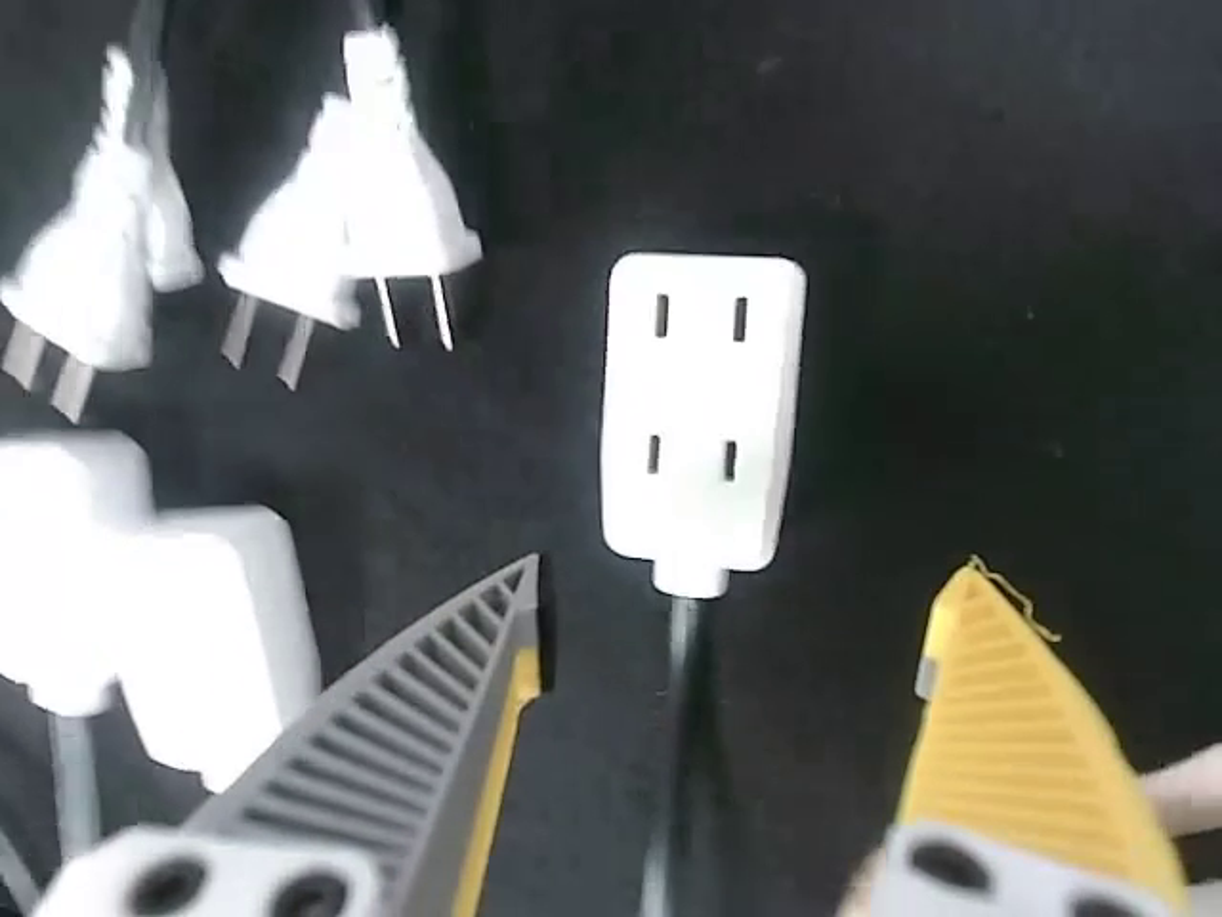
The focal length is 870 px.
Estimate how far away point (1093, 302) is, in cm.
13.7
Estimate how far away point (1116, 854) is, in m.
0.075
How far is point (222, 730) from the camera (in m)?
0.166
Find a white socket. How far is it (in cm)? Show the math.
Location: (705, 409)
Edge pixels: (688, 596), (709, 254)
Span in the image = sqrt((709 - 688)^2 + (596 - 254)^2) = 343 px
Physical span: about 5.7 cm
Distance = focal length * physical span / span in the image = 870 * 5.7 / 343 = 14.5 cm
